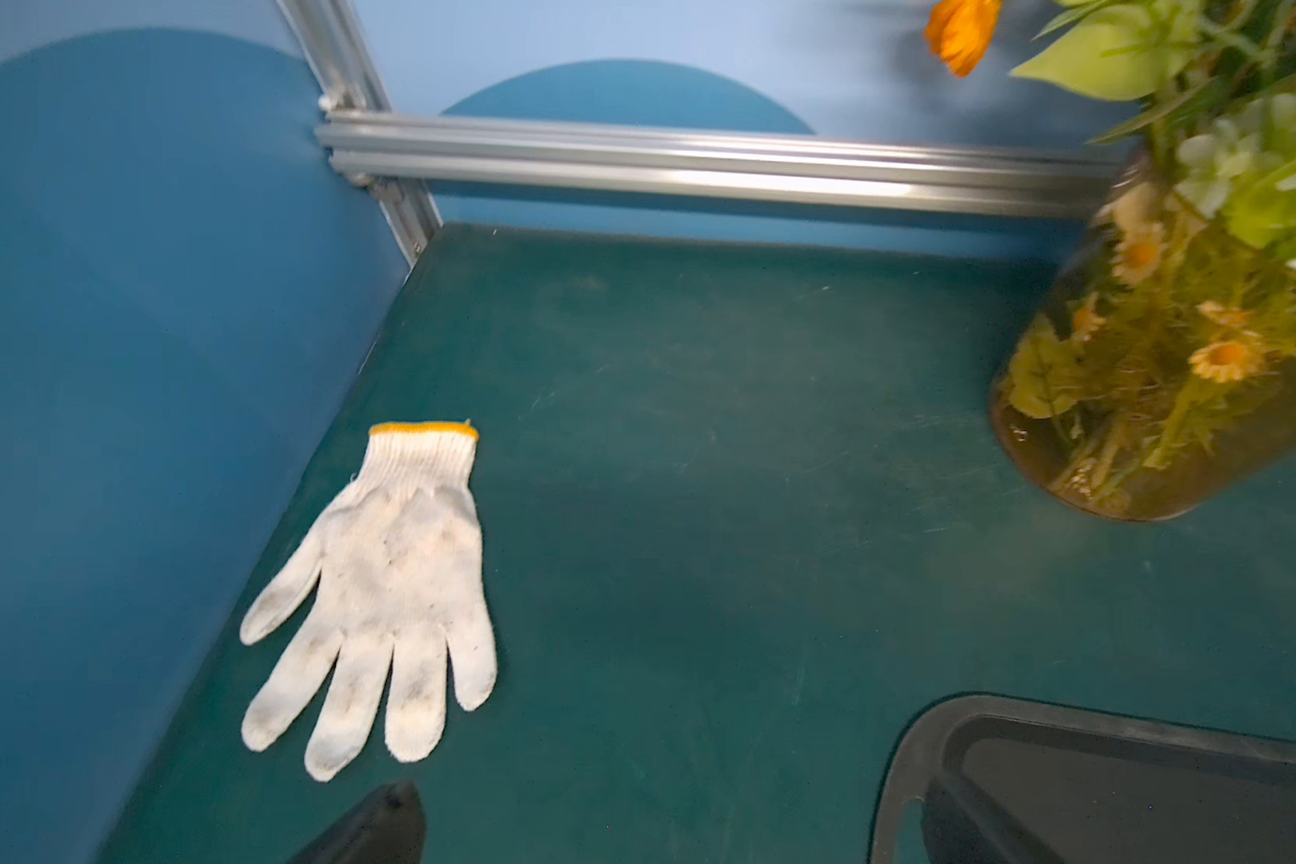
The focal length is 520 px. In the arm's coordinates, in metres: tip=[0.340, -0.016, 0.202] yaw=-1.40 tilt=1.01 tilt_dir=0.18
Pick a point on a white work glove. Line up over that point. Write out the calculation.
White work glove: pixel (392, 545)
Where the gripper would land: (681, 803)
Gap right in the picture ≈ -0.176 m
Gap up in the picture ≈ 0.128 m
Picture right, in the arm's axes = (cos(yaw), sin(yaw)) = (cos(-1.40), sin(-1.40)) = (0.170, -0.985)
Picture up, in the arm's axes = (-sin(yaw), cos(yaw)) = (0.985, 0.170)
Move = gap right × picture right + gap up × picture up = -0.176 × (0.170, -0.985) + 0.128 × (0.985, 0.170) = (0.096, 0.195) m
Target = tip + move = (0.340, -0.016) + (0.096, 0.195) = (0.436, 0.179) m
Length of the move = √(0.096² + 0.195²) = 0.217 m
Lined up already (within 0.02 m)? 0.217 ≥ 0.02, so no
